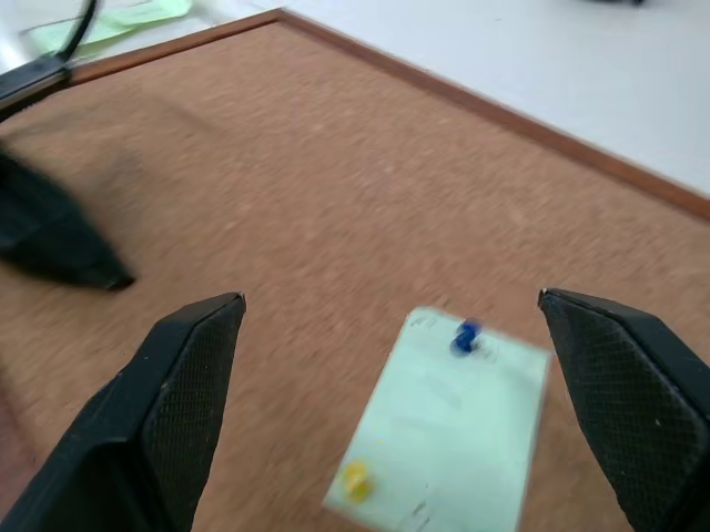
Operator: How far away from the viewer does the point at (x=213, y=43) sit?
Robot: 31.8 centimeters
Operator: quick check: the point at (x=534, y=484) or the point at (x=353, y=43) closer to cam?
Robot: The point at (x=534, y=484)
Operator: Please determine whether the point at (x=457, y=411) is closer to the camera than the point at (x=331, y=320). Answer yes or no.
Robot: Yes
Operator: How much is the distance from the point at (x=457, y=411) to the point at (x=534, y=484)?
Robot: 2.9 centimeters
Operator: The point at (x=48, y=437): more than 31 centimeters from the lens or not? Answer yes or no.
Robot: No
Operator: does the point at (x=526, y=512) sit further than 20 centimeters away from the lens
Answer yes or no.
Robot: No
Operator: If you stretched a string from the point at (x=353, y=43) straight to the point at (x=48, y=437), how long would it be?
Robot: 29.8 centimeters
